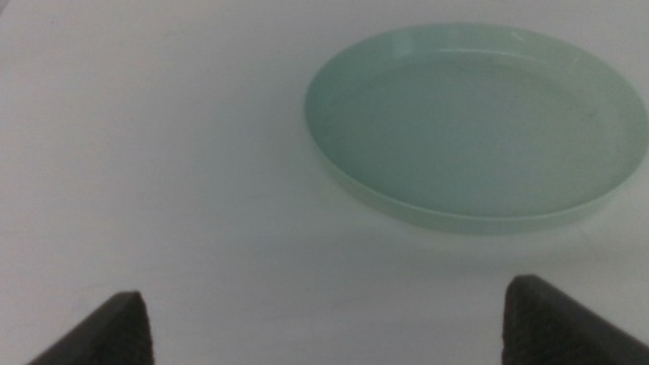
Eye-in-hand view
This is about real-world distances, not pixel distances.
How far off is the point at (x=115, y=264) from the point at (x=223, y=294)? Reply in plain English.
Straight line: 6cm.
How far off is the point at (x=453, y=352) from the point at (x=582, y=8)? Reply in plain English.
Straight line: 33cm.
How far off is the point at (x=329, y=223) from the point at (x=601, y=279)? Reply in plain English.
Straight line: 13cm.
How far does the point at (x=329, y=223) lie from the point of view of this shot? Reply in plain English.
The depth is 31cm.
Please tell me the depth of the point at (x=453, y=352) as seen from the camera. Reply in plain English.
The point at (x=453, y=352) sits about 25cm away.
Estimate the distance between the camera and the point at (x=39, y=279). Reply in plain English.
It's roughly 29cm from the lens.
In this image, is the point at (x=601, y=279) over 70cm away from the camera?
No
